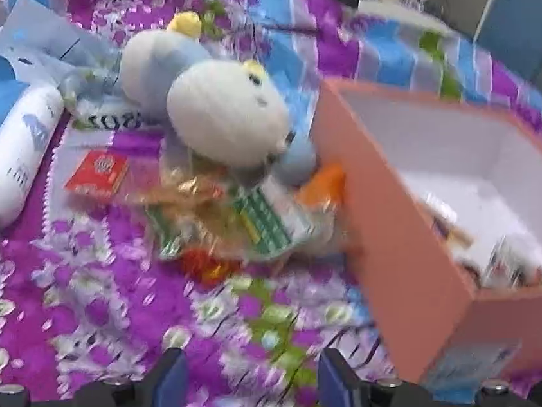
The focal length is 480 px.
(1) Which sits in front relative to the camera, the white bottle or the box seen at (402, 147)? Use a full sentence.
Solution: Measured from the camera, the closer of the white bottle and the box seen at (402, 147) is the white bottle.
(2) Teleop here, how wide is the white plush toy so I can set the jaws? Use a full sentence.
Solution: The real-world width of the white plush toy is close to 0.098 meters.
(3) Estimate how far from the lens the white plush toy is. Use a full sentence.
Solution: The picture puts the white plush toy at a depth of 0.462 meters.
